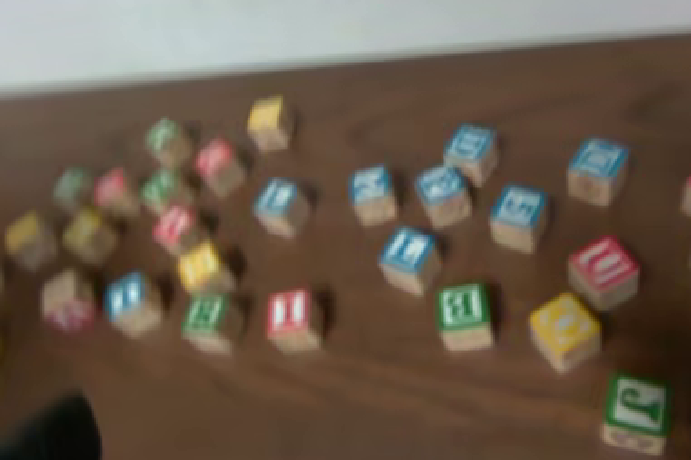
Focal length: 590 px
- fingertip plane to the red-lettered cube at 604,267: 9.5 in
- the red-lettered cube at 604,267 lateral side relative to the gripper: right
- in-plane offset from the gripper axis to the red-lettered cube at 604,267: right 5.4 in; down 4.3 in
